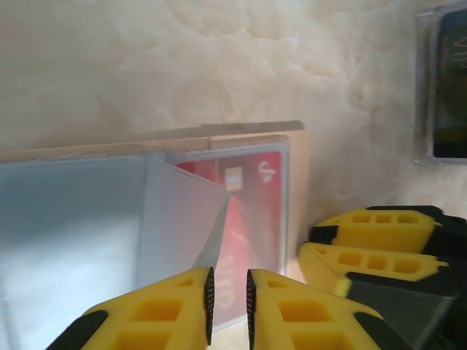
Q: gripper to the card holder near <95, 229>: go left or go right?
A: Left
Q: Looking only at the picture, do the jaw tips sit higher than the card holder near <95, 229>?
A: No
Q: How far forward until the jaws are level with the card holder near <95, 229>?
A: ~25 millimeters
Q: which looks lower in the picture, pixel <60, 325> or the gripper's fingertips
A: Pixel <60, 325>
